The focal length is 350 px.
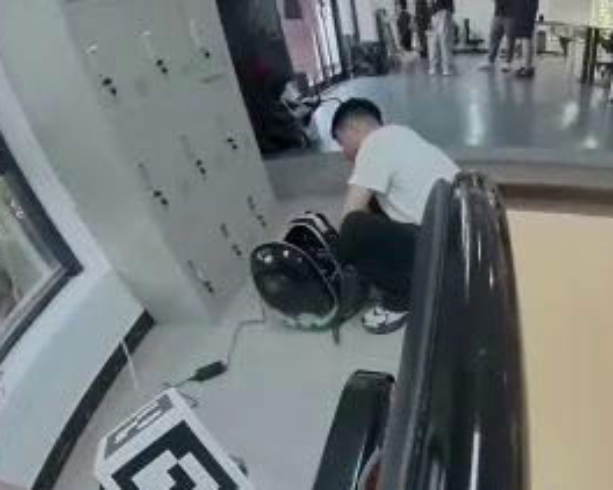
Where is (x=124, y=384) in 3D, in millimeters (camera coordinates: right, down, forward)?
(-895, 602, 1583)

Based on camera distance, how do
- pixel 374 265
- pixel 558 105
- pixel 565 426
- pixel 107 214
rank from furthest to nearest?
pixel 558 105 > pixel 107 214 > pixel 374 265 > pixel 565 426

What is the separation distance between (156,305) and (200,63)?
1.147 m

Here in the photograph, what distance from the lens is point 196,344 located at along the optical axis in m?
1.638

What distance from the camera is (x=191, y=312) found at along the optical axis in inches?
67.85

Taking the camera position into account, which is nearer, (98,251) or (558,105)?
(98,251)

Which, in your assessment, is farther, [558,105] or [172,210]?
[558,105]

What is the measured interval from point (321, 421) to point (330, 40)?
5207 mm

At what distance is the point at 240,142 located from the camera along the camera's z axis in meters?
1.965

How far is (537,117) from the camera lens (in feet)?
8.444

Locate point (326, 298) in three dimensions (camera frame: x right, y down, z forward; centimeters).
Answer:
(7.2, 20.4, 136.8)

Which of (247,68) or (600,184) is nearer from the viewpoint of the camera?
(600,184)

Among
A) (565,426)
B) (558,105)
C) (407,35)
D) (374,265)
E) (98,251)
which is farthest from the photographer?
(407,35)

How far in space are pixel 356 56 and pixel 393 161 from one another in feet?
16.167

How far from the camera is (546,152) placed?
1867mm

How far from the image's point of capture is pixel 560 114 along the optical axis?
256.1 cm

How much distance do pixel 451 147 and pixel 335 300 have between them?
1.483 meters

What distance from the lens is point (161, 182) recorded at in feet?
4.878

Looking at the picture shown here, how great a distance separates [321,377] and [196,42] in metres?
1.580

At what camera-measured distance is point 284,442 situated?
1.075m

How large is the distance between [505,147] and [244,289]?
6.011ft

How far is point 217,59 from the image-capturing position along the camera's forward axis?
178.2cm

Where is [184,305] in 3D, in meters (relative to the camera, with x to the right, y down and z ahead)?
(-0.586, 0.266, 1.702)
